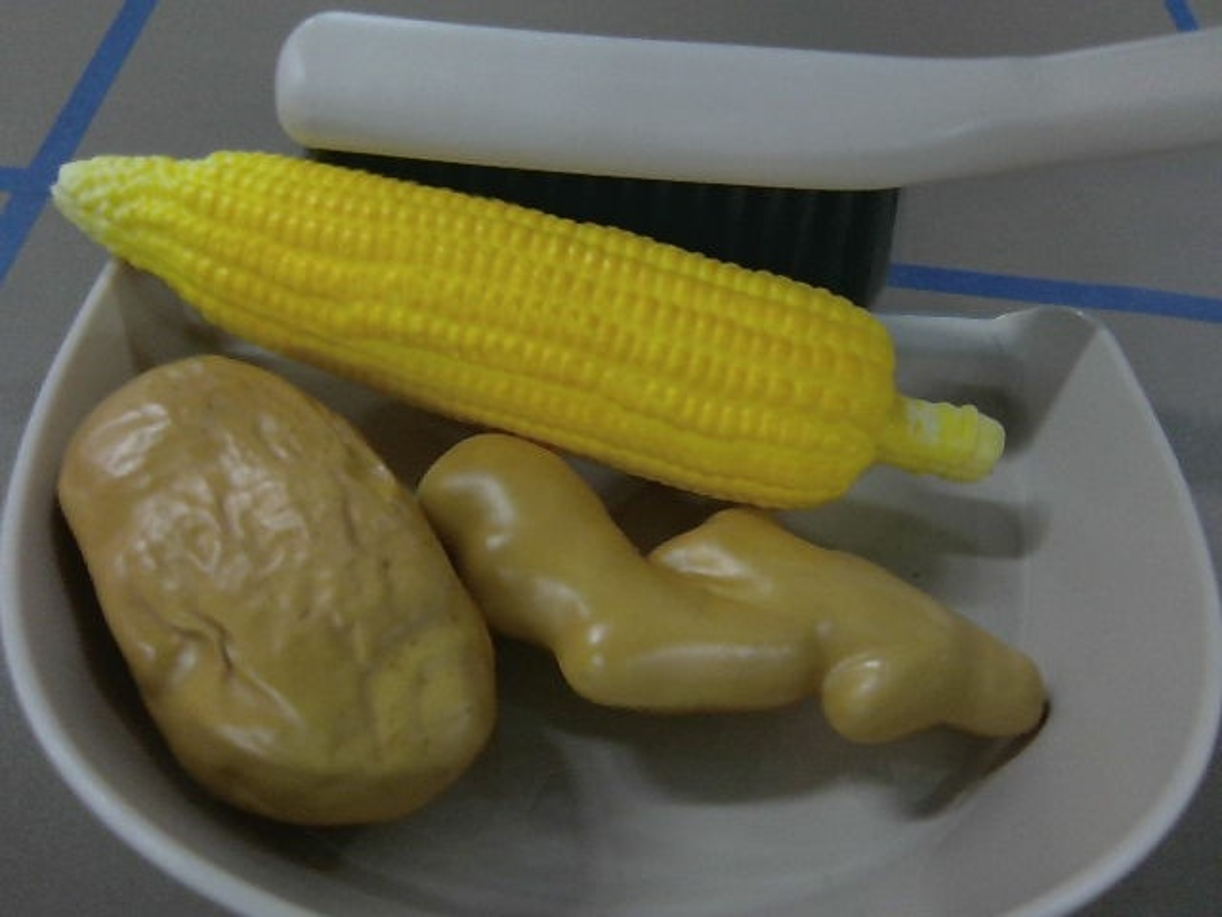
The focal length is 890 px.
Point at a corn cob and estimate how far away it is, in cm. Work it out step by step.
Location: (690, 371)
Opposite edges: (56, 185), (995, 459)
Apparent size = √((995 - 56)² + (459 - 185)²) = 978 px
Real size ≈ 20.7 cm
Distance = focal length × real size / apparent size = 890 × 20.7 / 978 = 18.8 cm
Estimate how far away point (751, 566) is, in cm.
17.3
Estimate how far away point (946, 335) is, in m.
0.25
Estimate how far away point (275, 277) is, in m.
0.17
